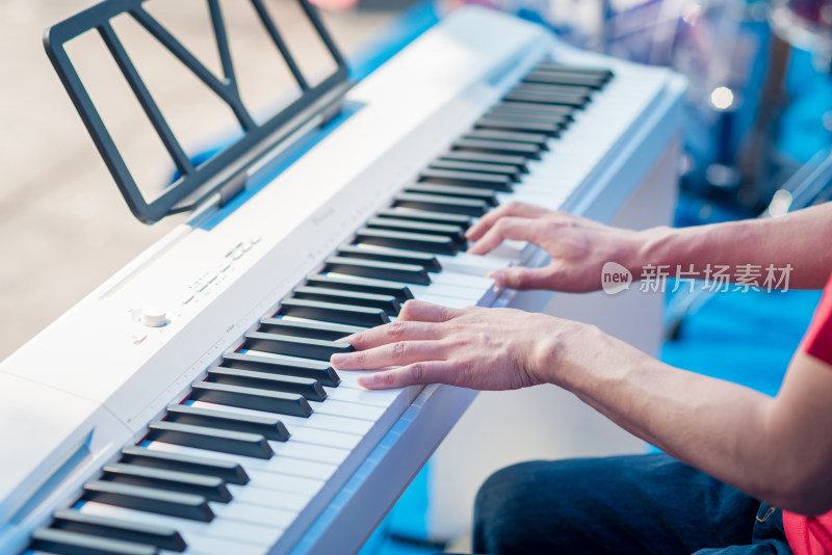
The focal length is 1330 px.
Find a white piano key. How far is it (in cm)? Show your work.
Pixel: (253, 513)
Opposite edges: (210, 506), (293, 519)
Apparent size = sqrt((293 - 210)**2 + (519 - 506)**2) = 84 px
Physical size ~ 5.1 cm
Distance from the camera = focal length * physical size / apparent size = 1330 * 5.1 / 84 = 80.7 cm
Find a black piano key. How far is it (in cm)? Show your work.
Pixel: (149, 500)
Opposite edges: (84, 489), (212, 511)
Apparent size = sqrt((212 - 84)**2 + (511 - 489)**2) = 130 px
Physical size ~ 7.9 cm
Distance from the camera = focal length * physical size / apparent size = 1330 * 7.9 / 130 = 80.8 cm
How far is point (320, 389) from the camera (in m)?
0.880
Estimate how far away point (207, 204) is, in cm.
102.7
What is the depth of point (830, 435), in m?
0.747
